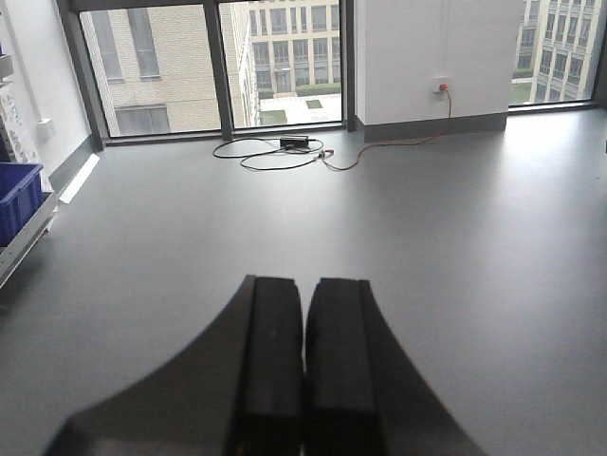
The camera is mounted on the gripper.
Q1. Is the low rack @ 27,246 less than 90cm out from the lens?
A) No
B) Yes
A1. A)

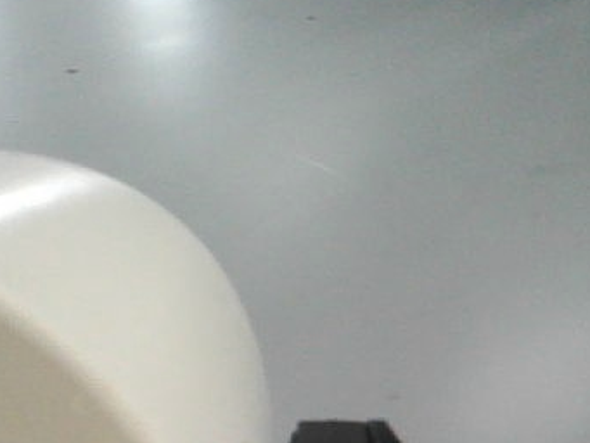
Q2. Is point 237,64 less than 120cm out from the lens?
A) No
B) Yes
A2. A)

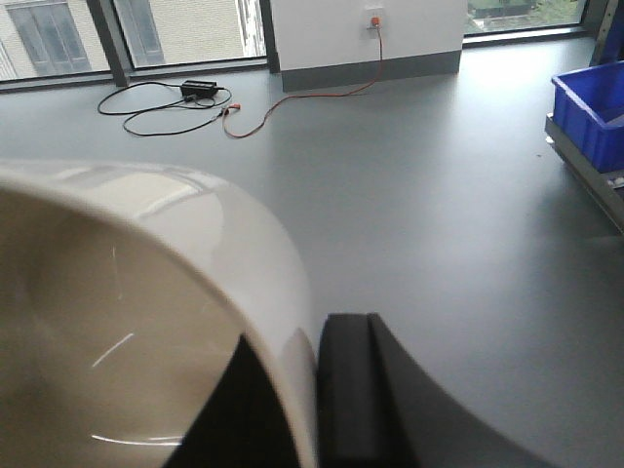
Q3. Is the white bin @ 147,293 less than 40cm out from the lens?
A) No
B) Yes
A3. B)

